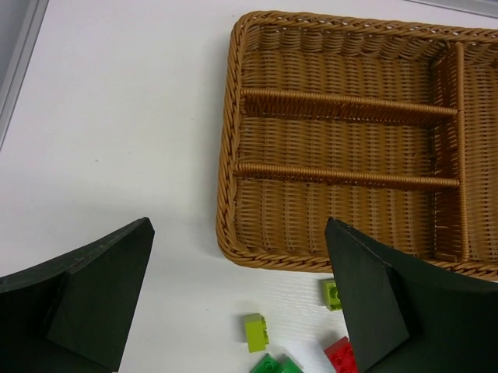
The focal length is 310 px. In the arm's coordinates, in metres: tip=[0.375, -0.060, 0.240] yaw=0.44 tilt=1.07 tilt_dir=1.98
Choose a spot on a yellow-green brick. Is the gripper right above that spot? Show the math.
Yellow-green brick: at (254, 322)
Going straight down, the gripper lands at: (235, 237)
Gap right in the image ≈ 0.022 m
Gap up in the image ≈ -0.094 m
Image right, in the arm's axes = (cos(yaw), sin(yaw)) = (cos(0.44), sin(0.44)) = (0.905, 0.426)
Image up, in the arm's axes = (-sin(yaw), cos(yaw)) = (-0.426, 0.905)
Move = gap right × image right + gap up × image up = 0.022 × (0.905, 0.426) + (-0.094) × (-0.426, 0.905) = (0.060, -0.076) m
Goal = tip + move = (0.375, -0.060) + (0.060, -0.076) = (0.435, -0.136) m
Distance to move = √(0.060² + (-0.076)²) = 0.097 m
Lined up (within 0.02 m)? 0.097 ≥ 0.02, so no
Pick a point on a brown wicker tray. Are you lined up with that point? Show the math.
Brown wicker tray: at (362, 120)
Going straight down, the gripper lands at: (235, 237)
Gap right in the image ≈ 0.162 m
Gap up in the image ≈ 0.148 m
Image right, in the arm's axes = (cos(yaw), sin(yaw)) = (cos(0.44), sin(0.44)) = (0.905, 0.426)
Image up, in the arm's axes = (-sin(yaw), cos(yaw)) = (-0.426, 0.905)
Move = gap right × image right + gap up × image up = 0.162 × (0.905, 0.426) + 0.148 × (-0.426, 0.905) = (0.084, 0.203) m
Goal = tip + move = (0.375, -0.060) + (0.084, 0.203) = (0.459, 0.143) m
Distance to move = √(0.084² + 0.203²) = 0.220 m
Lined up (within 0.02 m)? 0.220 ≥ 0.02, so no
